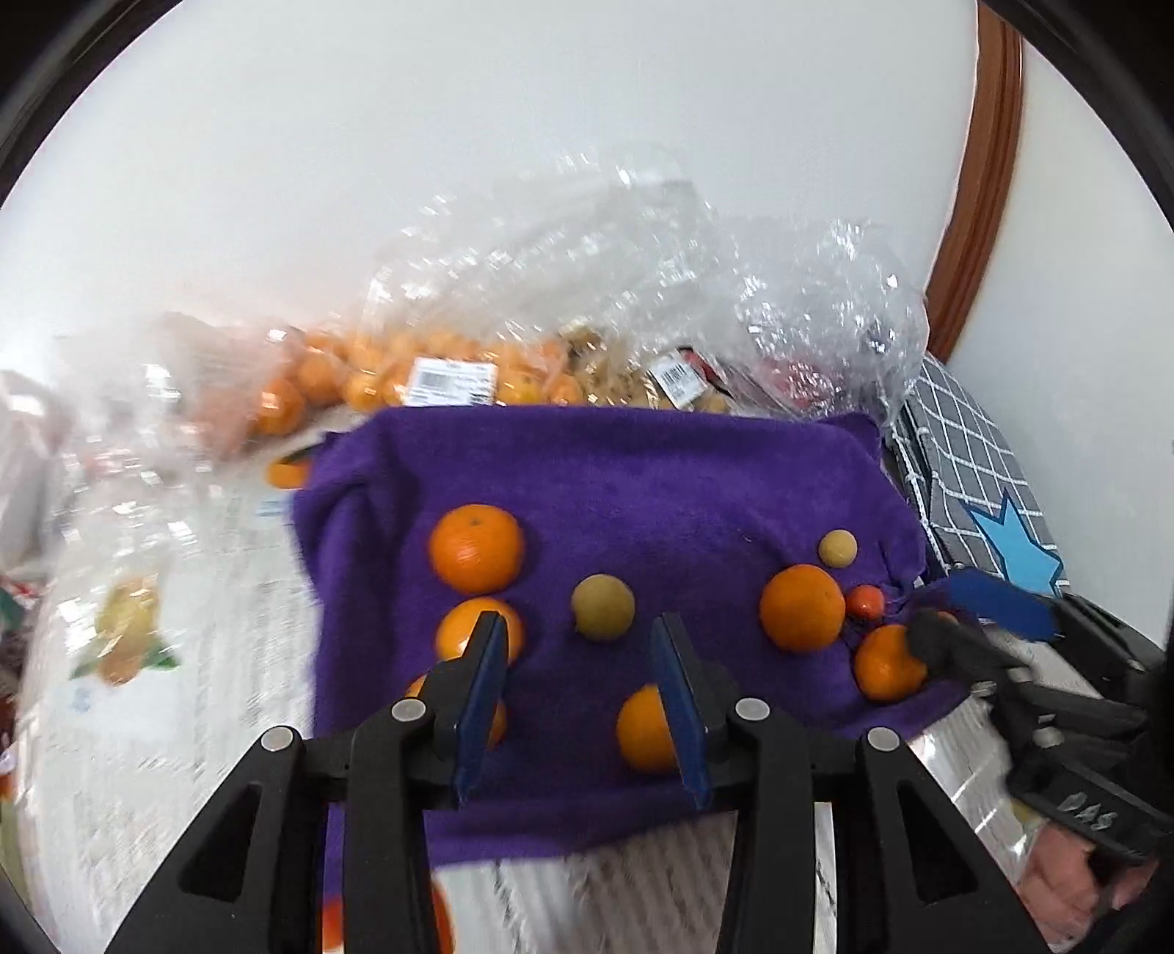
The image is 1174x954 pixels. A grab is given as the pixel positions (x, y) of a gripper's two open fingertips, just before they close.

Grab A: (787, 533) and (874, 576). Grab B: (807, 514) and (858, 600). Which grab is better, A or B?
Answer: A

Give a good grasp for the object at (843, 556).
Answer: [[798, 533], [865, 578]]

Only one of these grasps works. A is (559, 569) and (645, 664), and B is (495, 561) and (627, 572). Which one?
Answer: A

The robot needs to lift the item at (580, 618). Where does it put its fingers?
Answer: [[546, 599], [652, 637]]

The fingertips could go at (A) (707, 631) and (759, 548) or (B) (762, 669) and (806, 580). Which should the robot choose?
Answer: B

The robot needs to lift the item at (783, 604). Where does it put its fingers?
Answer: [[743, 576], [842, 649]]

